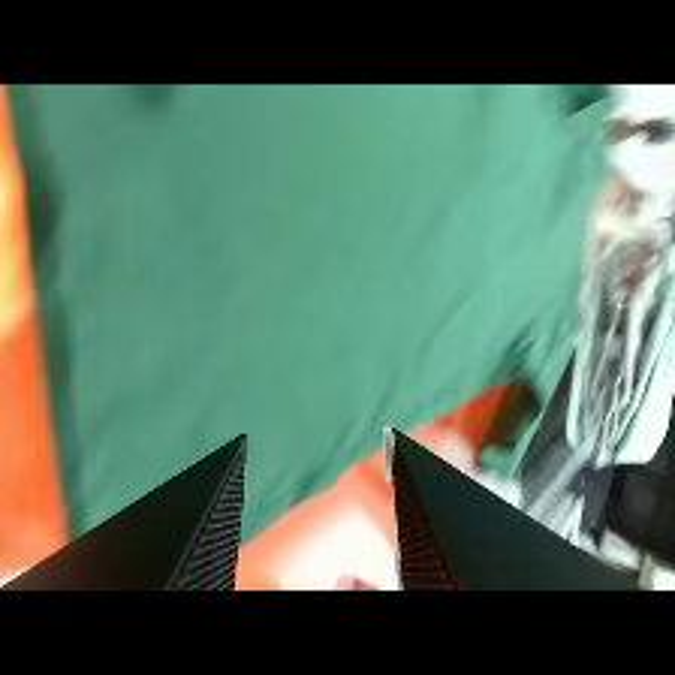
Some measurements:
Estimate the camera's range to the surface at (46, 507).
Around 25.2 cm
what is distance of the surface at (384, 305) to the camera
Around 41.4 cm
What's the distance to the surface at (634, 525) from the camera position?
Around 176.1 cm
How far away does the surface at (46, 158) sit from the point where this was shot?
Around 21.6 cm
